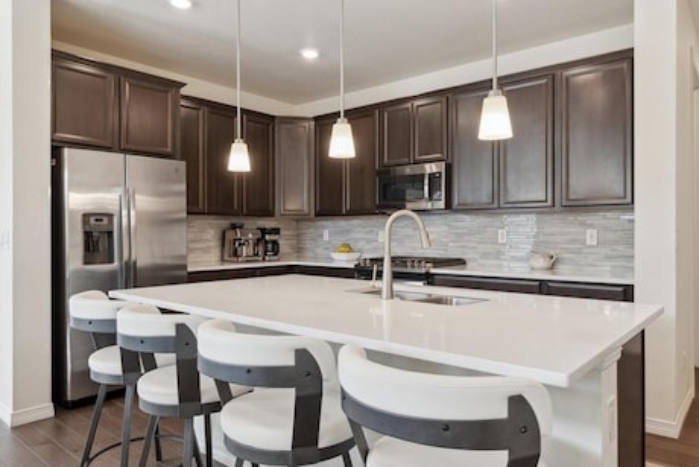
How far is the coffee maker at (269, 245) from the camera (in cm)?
571.5
